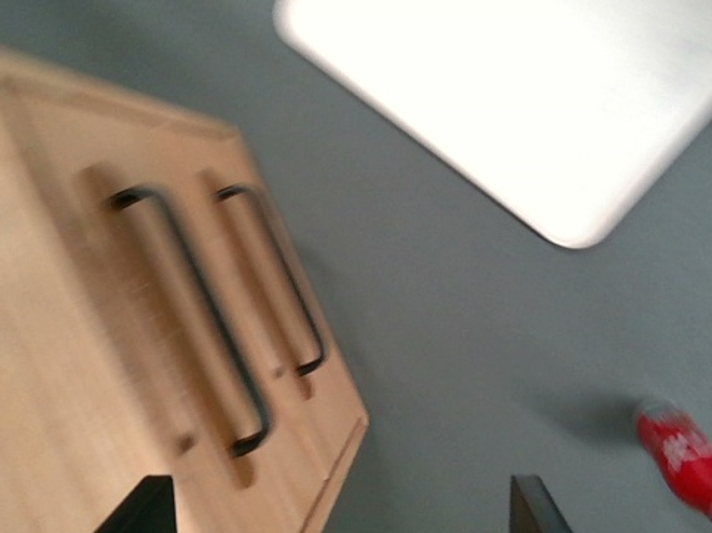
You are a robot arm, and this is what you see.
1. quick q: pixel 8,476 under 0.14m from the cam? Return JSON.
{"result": false}
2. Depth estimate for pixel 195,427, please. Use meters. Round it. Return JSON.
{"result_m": 0.32}
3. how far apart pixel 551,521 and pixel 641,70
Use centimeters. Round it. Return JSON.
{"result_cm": 52}
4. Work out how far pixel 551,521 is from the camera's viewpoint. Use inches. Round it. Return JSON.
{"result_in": 4}
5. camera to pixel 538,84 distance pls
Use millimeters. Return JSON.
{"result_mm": 537}
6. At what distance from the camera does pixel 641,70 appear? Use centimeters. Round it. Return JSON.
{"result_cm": 52}
